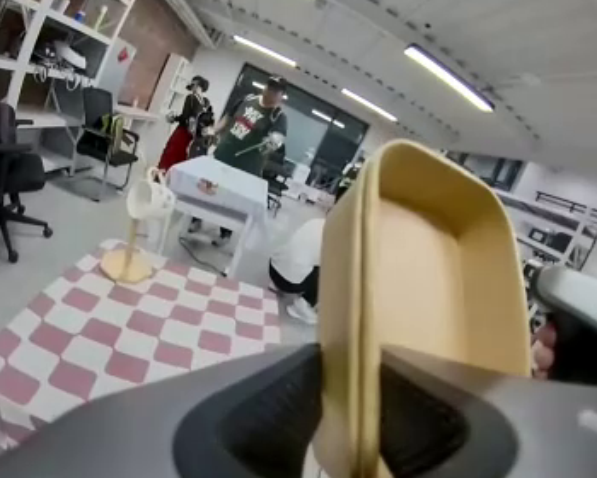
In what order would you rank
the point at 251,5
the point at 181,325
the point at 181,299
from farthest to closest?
the point at 251,5 → the point at 181,299 → the point at 181,325

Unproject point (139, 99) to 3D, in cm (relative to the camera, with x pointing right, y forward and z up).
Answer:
(-286.1, 384.4, 236.7)

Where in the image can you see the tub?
[439, 285]

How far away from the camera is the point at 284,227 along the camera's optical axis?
381.9cm

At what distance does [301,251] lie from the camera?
1827 mm

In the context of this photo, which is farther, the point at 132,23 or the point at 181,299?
the point at 132,23

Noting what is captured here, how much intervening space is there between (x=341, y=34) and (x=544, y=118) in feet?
9.62

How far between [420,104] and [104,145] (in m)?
4.76

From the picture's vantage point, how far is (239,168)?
2.22 m

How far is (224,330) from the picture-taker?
0.68 meters

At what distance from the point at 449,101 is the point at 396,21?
186.8cm

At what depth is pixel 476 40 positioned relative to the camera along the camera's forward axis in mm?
1670

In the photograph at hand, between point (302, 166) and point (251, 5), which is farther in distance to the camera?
point (302, 166)

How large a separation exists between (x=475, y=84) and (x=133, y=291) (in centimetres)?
353.8

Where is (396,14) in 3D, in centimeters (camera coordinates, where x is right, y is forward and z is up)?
(93.8, 194.2, 229.5)

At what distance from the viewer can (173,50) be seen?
3.99m

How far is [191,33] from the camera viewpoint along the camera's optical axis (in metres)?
4.22

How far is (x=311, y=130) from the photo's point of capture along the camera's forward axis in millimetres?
4820
